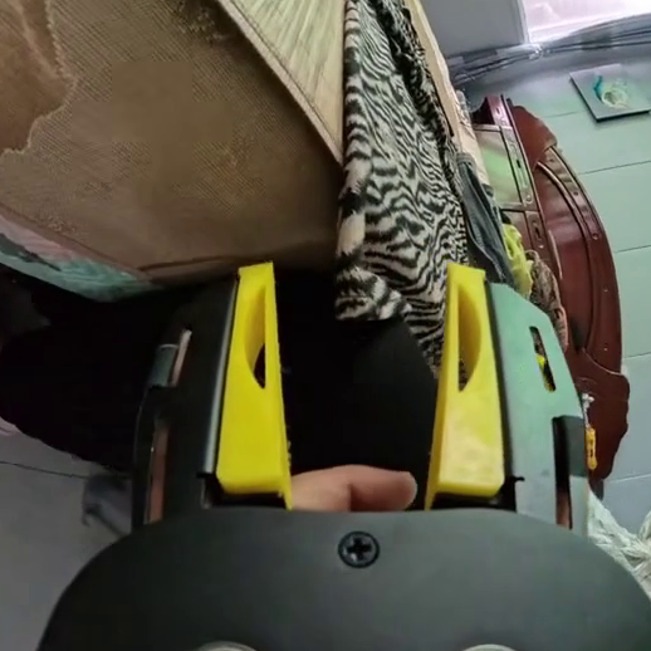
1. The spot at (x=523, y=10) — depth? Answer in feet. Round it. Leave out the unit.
6
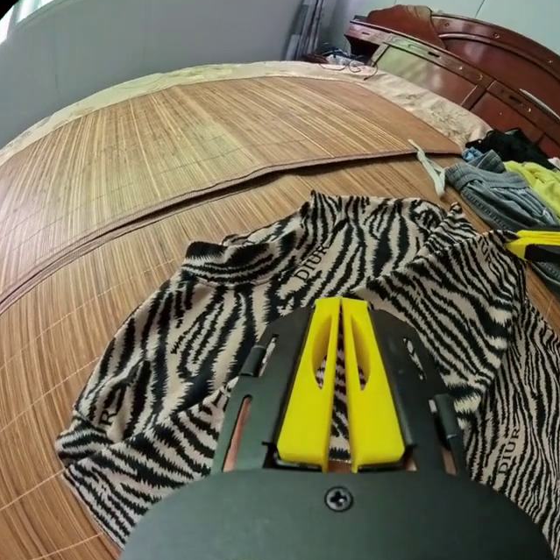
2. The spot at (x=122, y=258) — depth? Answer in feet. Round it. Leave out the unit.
1
